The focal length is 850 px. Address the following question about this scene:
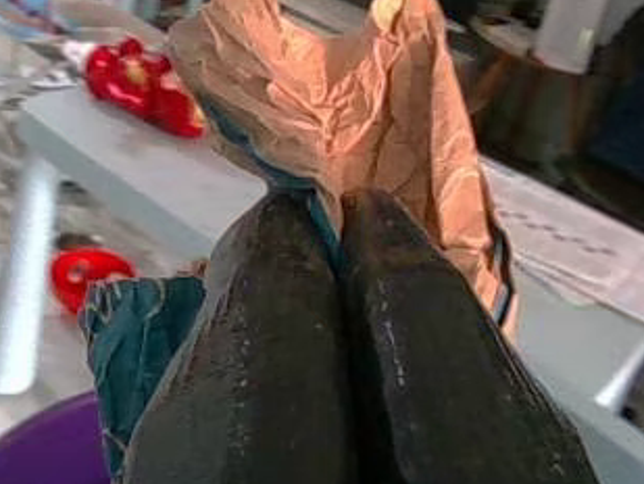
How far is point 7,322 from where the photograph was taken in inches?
43.84

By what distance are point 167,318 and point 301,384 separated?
0.05m

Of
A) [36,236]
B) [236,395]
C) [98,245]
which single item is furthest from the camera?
[98,245]

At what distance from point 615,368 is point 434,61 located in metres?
0.78

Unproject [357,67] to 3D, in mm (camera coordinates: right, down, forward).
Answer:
(5, -25, 120)

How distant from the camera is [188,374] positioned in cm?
6.6

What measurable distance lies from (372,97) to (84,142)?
86.8cm

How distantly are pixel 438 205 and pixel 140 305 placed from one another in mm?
42

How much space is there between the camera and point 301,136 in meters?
0.11

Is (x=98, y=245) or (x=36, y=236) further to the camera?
(x=98, y=245)

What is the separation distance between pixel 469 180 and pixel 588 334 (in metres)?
0.80

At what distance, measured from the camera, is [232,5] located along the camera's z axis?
0.12m

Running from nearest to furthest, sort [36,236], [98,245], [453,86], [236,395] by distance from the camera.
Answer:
[236,395], [453,86], [36,236], [98,245]

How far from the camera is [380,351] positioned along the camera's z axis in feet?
0.22

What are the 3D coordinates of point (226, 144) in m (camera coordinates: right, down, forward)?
(-0.013, -0.013, 0.112)

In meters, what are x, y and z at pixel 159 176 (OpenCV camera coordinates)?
(-0.180, -0.073, 0.917)

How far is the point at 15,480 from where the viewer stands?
0.40m

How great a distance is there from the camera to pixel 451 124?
0.12 meters

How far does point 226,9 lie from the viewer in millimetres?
115

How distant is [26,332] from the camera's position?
1133mm

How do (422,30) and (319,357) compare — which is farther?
(422,30)

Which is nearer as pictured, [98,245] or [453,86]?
[453,86]

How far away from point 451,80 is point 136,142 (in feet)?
2.88
